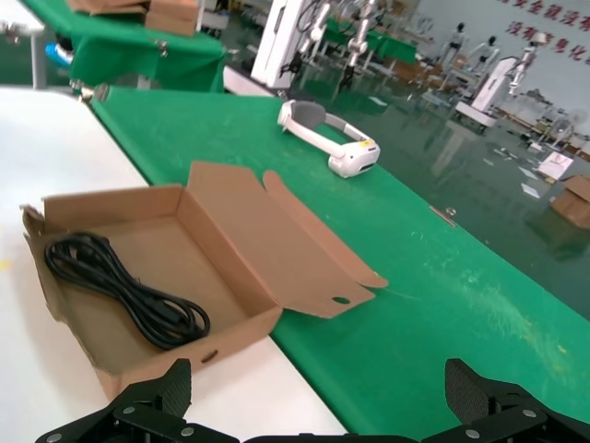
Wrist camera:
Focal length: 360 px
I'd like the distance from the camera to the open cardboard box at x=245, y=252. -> 17.9 inches
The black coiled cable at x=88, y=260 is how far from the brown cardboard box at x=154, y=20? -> 45.2 inches
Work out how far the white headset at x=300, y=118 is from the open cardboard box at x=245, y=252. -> 18.8 inches
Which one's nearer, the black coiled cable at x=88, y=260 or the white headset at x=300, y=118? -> the black coiled cable
